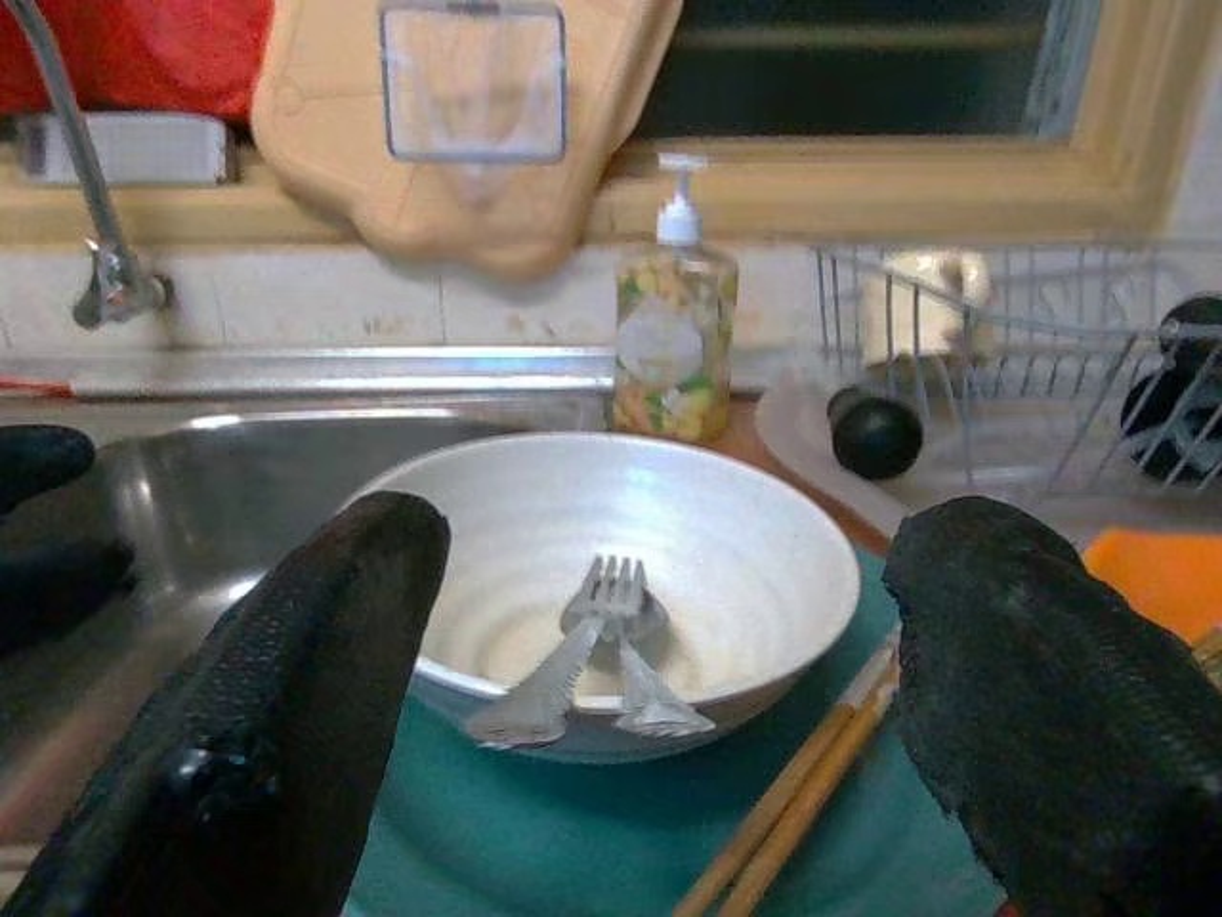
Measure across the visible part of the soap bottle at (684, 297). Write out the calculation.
Physical span ~ 7.9 cm
Edge pixels: (616, 295), (735, 300)
Span in the image = sqrt((735 - 616)**2 + (300 - 295)**2) = 119 px
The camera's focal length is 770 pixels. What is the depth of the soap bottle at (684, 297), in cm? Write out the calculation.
Distance = focal length * physical span / span in the image = 770 * 7.9 / 119 = 51.1 cm
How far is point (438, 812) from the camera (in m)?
0.219
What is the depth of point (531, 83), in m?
0.541
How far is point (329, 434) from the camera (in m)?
0.576
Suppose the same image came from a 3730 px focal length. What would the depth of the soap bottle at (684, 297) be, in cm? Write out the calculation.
Distance = focal length * physical span / span in the image = 3730 * 7.9 / 119 = 247.6 cm
